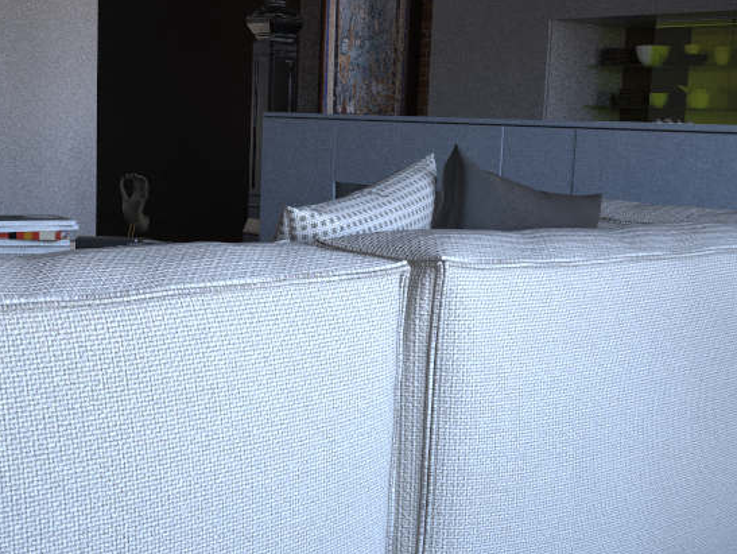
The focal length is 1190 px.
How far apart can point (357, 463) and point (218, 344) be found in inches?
10.4

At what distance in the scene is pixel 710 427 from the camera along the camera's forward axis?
1957 mm

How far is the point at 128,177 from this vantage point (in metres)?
3.78

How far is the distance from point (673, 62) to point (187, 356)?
19.2 feet

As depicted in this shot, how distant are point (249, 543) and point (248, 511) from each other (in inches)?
1.5

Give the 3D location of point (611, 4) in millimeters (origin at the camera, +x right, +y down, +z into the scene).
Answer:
(1302, -1465, 6569)

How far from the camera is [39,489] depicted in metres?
1.16

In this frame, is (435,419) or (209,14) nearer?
(435,419)

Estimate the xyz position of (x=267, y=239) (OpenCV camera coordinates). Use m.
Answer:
(-0.44, -0.16, 5.16)

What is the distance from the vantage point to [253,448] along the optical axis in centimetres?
134

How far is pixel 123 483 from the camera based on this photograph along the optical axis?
1.22 metres

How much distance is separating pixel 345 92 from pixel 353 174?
11.6 ft

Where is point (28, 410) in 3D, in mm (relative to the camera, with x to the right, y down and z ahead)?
(-336, 132, 1164)

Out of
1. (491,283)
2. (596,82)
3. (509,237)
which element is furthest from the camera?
(596,82)

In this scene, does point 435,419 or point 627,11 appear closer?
point 435,419

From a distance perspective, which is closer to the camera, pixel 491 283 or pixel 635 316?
pixel 491 283

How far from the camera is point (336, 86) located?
26.5ft

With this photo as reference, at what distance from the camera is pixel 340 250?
170 centimetres

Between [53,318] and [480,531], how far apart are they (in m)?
0.72

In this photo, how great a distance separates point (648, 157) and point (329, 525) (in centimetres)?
254

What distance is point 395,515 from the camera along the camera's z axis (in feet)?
5.32

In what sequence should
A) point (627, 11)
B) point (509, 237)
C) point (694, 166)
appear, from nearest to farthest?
1. point (509, 237)
2. point (694, 166)
3. point (627, 11)

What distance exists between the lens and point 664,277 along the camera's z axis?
1.90 meters
